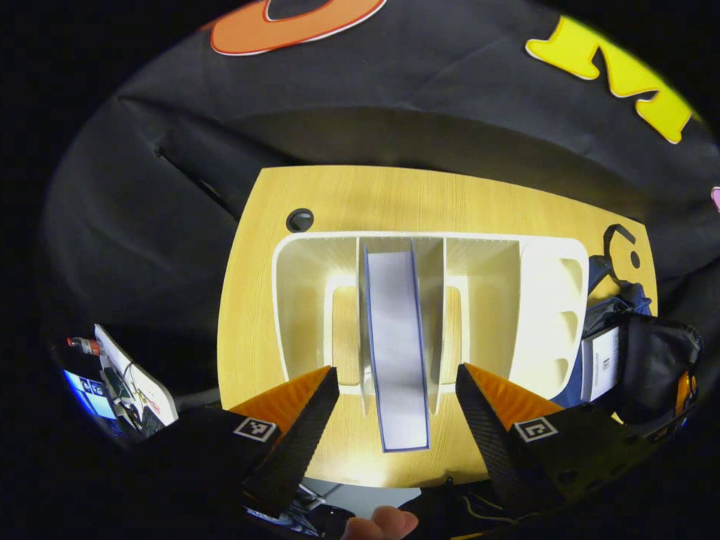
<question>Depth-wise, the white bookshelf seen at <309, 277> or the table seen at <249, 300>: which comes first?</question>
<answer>The white bookshelf, I think.</answer>
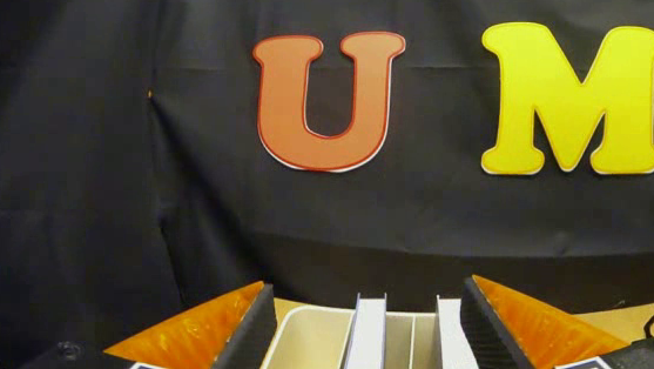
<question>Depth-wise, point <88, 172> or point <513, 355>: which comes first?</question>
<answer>Point <513, 355>, I think.</answer>
